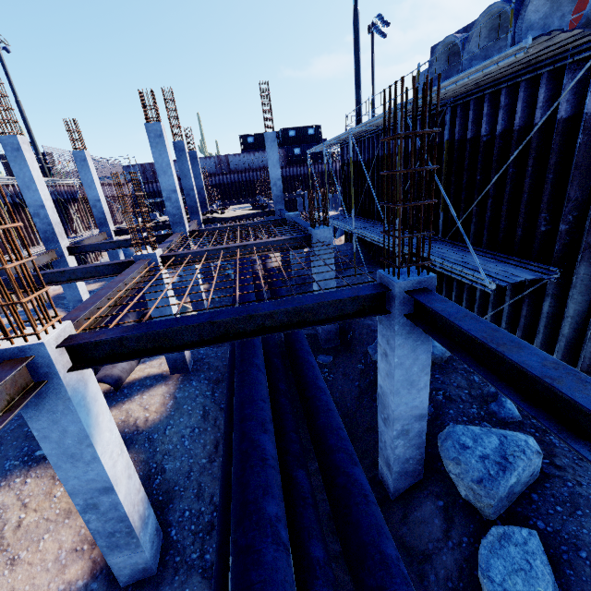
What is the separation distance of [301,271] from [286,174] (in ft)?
99.8

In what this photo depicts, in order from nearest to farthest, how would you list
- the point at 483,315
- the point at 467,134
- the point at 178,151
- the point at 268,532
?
1. the point at 268,532
2. the point at 467,134
3. the point at 483,315
4. the point at 178,151

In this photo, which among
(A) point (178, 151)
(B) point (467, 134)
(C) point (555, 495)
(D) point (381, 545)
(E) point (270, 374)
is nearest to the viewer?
(D) point (381, 545)

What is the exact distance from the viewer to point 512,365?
8.67 ft

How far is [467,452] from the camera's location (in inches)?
180

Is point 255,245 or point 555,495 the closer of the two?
point 555,495

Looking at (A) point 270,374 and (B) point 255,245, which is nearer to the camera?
(A) point 270,374

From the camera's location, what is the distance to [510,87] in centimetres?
669

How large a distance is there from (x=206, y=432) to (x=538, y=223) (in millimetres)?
9330

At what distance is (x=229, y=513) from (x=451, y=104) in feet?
35.3

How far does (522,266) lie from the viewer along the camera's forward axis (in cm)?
663

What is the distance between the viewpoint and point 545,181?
20.7 ft

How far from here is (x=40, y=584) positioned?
509cm

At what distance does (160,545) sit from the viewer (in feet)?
18.0

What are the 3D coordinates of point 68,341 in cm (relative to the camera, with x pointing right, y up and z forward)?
(-288, -58, 375)

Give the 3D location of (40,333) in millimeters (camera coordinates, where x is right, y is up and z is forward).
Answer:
(-3190, -479, 3691)

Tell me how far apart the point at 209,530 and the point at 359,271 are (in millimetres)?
11663

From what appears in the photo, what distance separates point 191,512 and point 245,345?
3.52 metres

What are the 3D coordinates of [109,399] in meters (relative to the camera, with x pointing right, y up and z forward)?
(-5.26, -2.94, 8.35)

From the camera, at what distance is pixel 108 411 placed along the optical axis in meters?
4.55

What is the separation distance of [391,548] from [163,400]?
263 inches

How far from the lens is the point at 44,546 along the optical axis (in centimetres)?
550

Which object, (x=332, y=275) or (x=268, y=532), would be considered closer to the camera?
(x=268, y=532)
